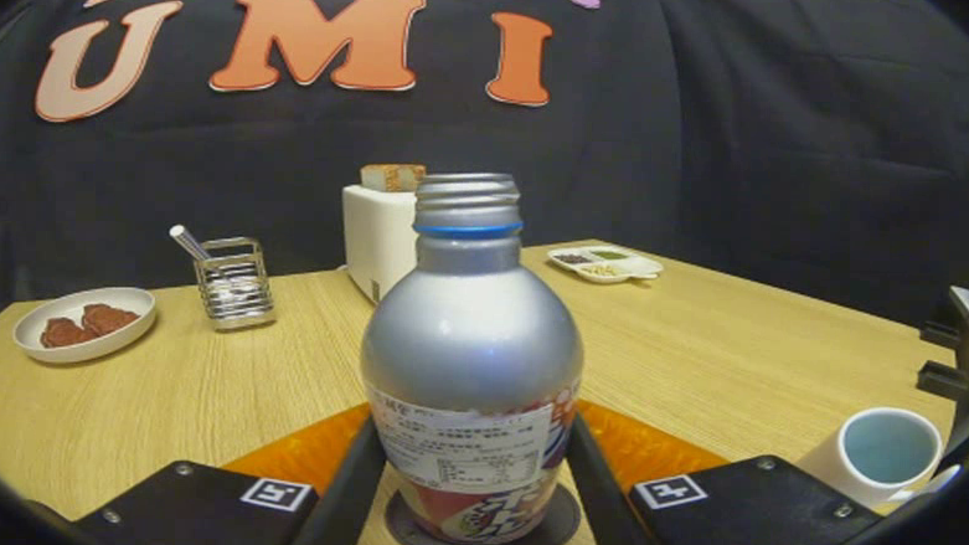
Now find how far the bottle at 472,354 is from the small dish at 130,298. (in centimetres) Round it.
43 centimetres

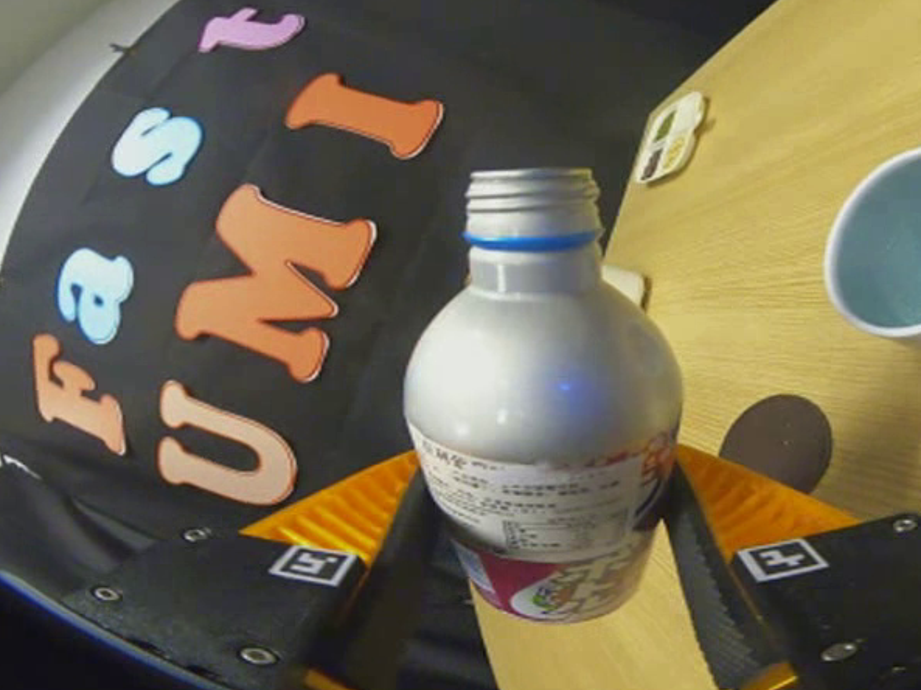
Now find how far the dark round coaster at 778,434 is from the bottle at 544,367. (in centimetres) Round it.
18 centimetres

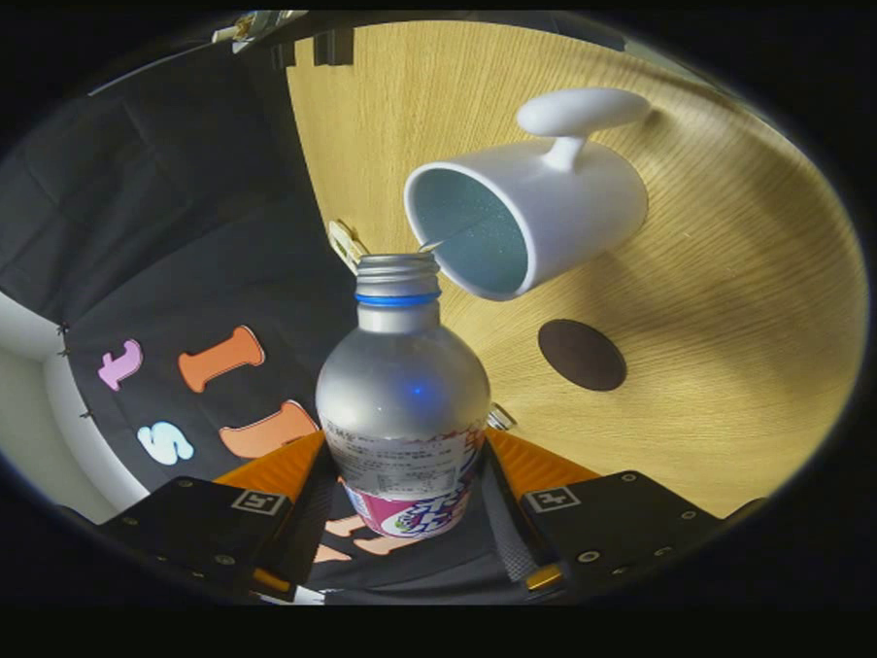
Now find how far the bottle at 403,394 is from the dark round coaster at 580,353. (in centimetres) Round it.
16 centimetres

